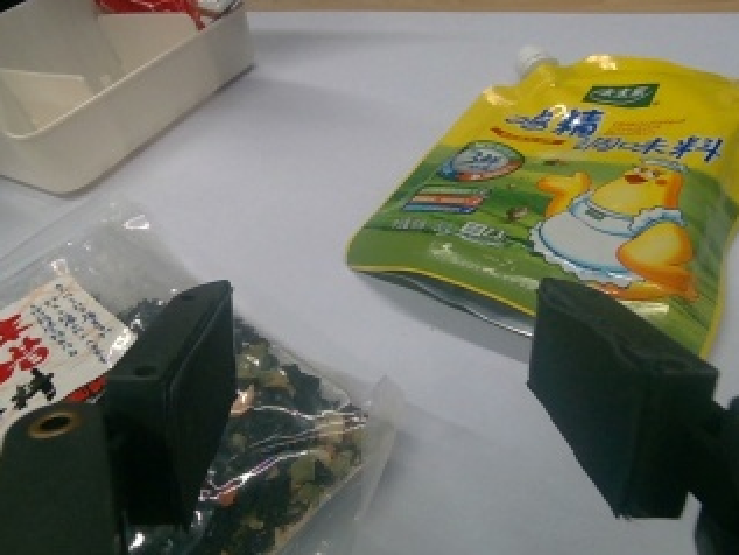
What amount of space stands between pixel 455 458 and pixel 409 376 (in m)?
0.04

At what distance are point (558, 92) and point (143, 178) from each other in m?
0.27

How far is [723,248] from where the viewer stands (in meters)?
0.21

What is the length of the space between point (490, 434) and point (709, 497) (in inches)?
4.45

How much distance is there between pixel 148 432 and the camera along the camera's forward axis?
6.6 centimetres

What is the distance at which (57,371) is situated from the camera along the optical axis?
18.4 centimetres

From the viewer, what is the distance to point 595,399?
80 millimetres

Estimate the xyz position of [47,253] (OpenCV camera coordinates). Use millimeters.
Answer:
(-191, -15, 290)

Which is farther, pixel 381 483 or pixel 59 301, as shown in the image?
pixel 59 301

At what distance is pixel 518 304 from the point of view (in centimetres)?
18.4

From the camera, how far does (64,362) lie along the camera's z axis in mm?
188

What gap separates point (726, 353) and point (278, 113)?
0.31 meters

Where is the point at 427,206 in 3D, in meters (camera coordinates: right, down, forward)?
(0.026, -0.032, 0.229)

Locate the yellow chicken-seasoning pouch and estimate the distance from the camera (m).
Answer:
(595, 173), 0.222 m

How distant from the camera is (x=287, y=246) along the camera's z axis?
0.26 meters

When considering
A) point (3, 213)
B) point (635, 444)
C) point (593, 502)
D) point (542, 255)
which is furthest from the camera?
point (3, 213)

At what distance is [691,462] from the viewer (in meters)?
0.07

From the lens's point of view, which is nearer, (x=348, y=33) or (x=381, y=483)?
(x=381, y=483)

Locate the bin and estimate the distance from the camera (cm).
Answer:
(71, 92), 35.3 cm
